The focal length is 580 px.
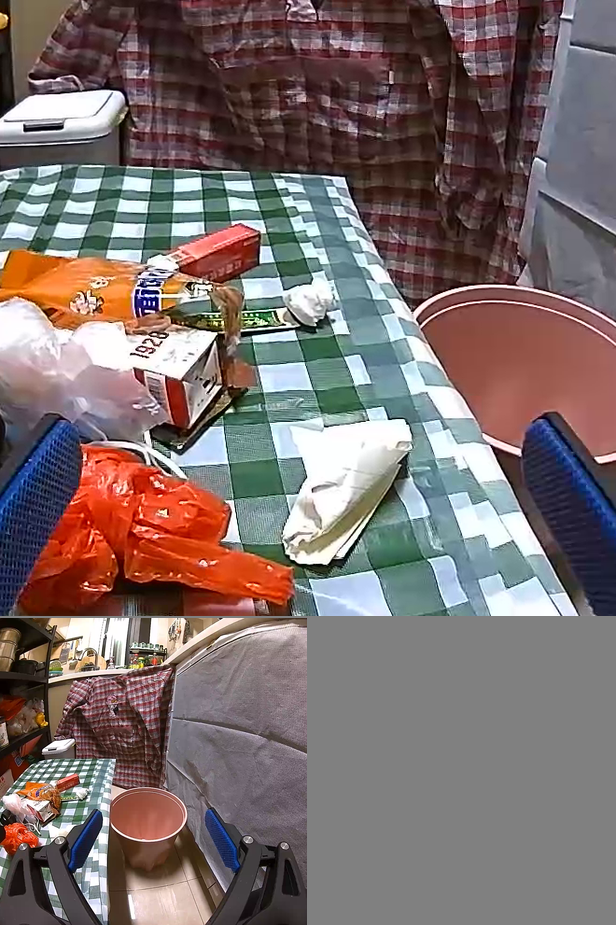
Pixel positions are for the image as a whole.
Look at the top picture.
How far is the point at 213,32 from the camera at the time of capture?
33.93 inches

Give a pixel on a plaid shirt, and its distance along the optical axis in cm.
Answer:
(331, 42), 82.1 cm

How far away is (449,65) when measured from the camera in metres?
0.71

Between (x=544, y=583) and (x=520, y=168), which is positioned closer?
(x=544, y=583)

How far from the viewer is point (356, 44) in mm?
809

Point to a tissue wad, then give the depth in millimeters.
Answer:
(310, 301), 426 millimeters

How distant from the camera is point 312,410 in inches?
14.14

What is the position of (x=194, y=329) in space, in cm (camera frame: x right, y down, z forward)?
(-6.8, 1.4, 34.3)

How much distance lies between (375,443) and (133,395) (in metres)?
0.13

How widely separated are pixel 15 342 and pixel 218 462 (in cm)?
13.0

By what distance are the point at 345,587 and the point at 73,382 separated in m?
0.17

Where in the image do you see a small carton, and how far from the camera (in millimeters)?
(182, 373), 306 millimeters

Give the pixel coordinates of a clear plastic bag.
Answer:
[33,364]

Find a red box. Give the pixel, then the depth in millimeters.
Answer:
(224, 248), 467 millimeters

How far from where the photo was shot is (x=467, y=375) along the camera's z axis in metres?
0.61

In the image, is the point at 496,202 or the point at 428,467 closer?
the point at 428,467

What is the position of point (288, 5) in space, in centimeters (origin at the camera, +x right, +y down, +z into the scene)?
(-3.2, -47.9, 82.2)

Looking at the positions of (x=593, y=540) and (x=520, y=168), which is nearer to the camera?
(x=593, y=540)

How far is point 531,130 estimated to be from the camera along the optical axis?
0.69m

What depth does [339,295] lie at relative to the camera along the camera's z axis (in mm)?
470

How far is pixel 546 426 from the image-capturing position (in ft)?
0.34

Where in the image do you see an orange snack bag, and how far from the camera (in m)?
(88,294), 0.333 m

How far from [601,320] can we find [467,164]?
0.33m
